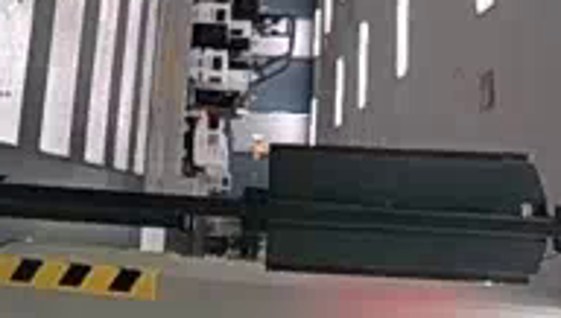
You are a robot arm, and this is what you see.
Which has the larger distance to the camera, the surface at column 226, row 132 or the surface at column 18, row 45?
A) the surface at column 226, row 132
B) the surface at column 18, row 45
A) the surface at column 226, row 132

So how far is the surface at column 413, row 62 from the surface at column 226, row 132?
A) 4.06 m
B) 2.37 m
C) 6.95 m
A) 4.06 m

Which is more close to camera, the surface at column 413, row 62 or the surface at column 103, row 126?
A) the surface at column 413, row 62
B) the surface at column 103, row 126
B) the surface at column 103, row 126

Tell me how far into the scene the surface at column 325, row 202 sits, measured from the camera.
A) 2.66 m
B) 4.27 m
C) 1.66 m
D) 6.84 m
C) 1.66 m

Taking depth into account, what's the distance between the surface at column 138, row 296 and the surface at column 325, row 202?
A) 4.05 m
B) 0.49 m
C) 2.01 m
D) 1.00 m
D) 1.00 m

